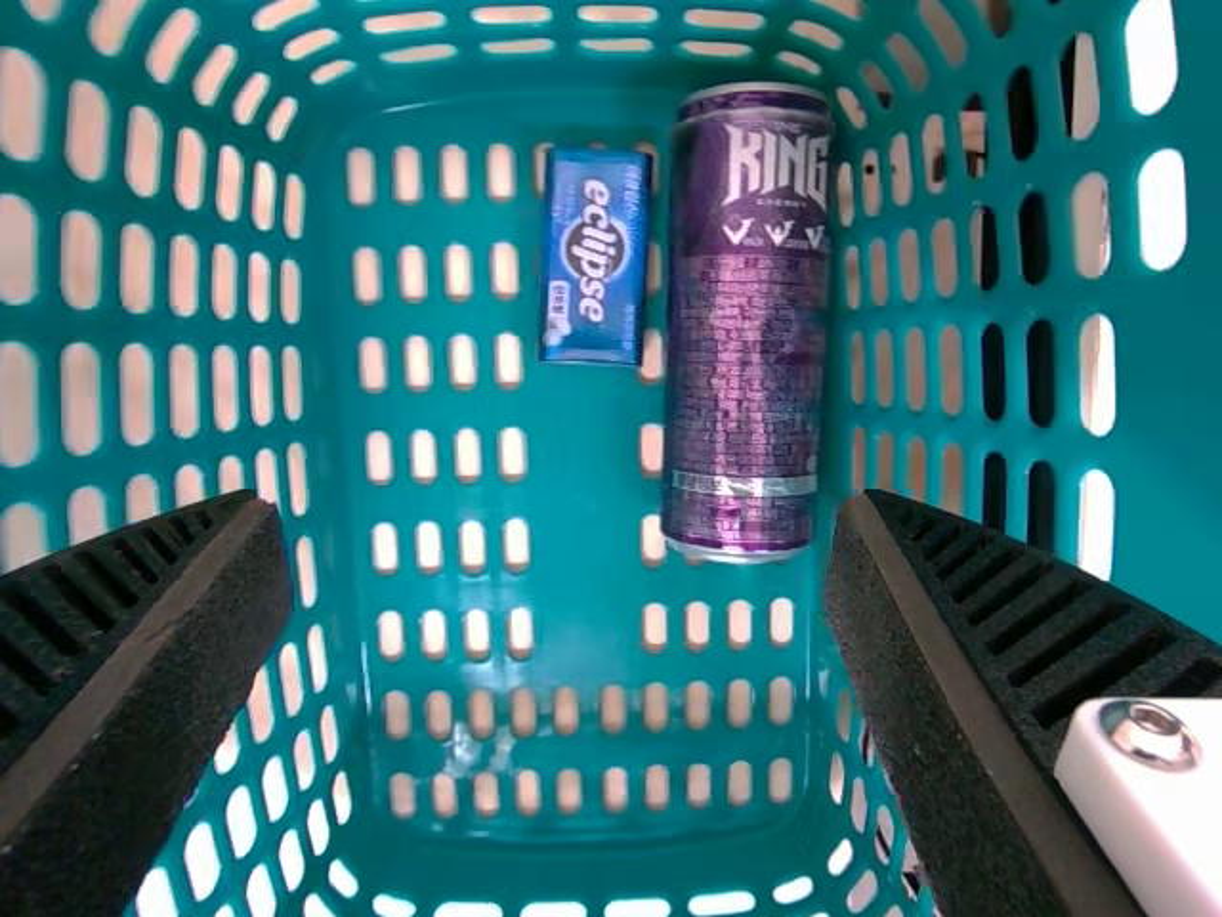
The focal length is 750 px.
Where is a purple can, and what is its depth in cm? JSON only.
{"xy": [749, 325], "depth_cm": 24.7}
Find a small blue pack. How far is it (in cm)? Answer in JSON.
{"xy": [598, 260], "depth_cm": 27.3}
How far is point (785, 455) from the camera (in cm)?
25.2
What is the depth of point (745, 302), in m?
0.246
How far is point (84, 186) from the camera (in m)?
0.176
